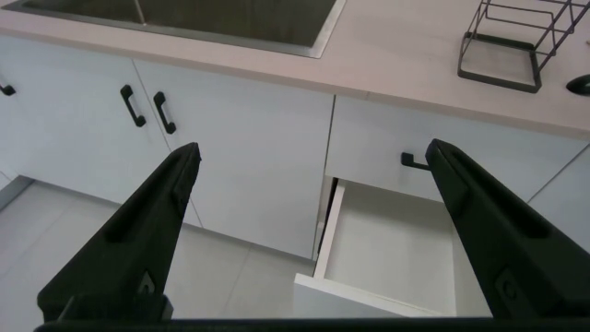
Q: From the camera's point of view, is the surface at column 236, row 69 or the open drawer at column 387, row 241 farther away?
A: open drawer at column 387, row 241
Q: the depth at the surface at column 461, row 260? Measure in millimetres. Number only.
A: 669
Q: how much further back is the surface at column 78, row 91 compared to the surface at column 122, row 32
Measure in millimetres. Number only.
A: 100
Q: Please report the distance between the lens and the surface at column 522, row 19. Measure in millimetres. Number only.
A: 664
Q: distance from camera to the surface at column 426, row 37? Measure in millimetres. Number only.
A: 575
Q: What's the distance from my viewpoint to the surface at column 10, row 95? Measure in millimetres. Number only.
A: 768
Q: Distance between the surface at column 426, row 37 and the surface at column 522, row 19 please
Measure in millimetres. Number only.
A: 285
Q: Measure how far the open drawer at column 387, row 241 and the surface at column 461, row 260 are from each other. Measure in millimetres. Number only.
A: 164
